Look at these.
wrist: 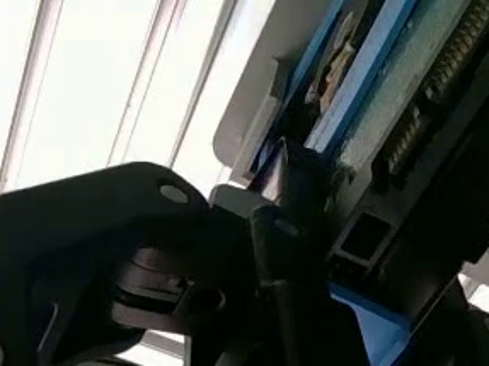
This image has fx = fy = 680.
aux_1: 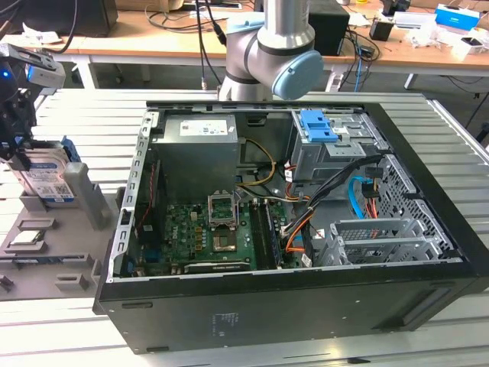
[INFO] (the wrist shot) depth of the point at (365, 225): 4.2 inches
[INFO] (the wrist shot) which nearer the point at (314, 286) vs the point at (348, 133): the point at (314, 286)
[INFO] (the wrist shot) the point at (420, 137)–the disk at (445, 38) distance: 0.6 inches
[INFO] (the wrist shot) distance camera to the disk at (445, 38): 4.0 inches
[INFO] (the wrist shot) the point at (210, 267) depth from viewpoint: 4.3 inches
